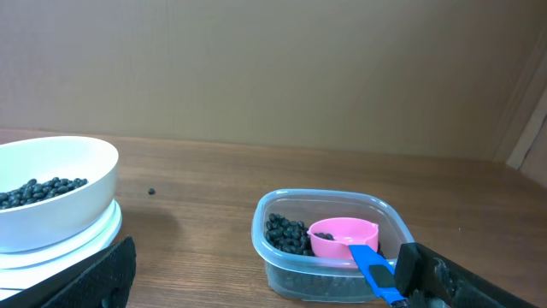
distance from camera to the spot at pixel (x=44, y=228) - 26 centimeters
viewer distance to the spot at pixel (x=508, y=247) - 38 centimeters
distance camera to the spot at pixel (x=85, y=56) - 57 centimeters
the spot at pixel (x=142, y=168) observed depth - 51 centimeters
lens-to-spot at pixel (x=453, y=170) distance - 59 centimeters
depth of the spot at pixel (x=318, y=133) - 63 centimeters
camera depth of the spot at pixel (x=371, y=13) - 52 centimeters
